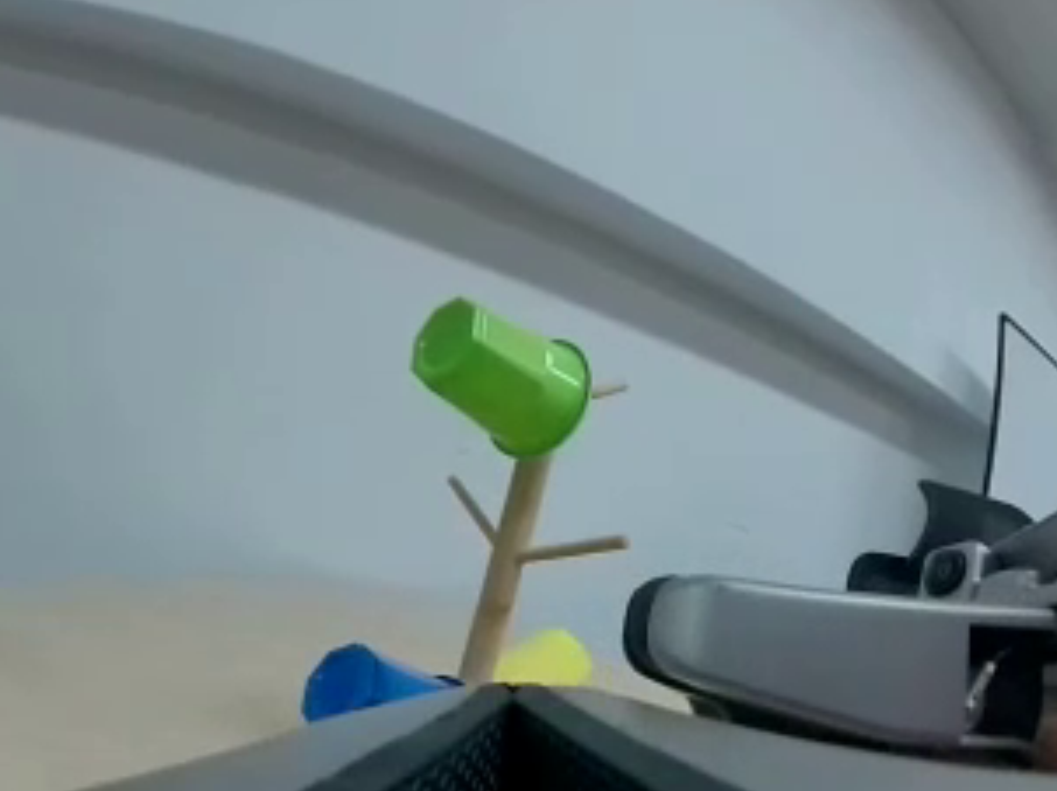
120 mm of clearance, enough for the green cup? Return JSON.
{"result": true}
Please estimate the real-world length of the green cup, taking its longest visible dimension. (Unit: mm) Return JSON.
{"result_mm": 92}
